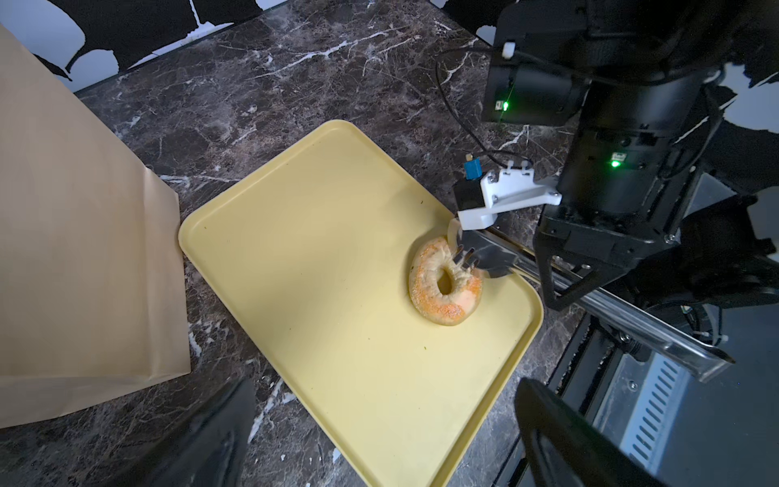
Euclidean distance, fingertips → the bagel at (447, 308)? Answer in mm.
229 millimetres
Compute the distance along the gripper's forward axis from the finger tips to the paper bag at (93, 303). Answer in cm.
9.2 centimetres
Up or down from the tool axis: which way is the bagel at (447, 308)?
down
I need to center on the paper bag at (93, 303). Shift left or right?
left
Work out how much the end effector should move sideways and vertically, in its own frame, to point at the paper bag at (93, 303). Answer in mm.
left: 208 millimetres / down: 39 millimetres
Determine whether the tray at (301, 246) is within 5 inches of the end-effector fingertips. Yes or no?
no
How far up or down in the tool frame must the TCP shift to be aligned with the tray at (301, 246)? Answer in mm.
down: 75 millimetres
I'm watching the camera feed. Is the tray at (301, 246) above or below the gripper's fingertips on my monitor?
above
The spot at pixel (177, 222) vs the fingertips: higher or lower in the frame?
higher
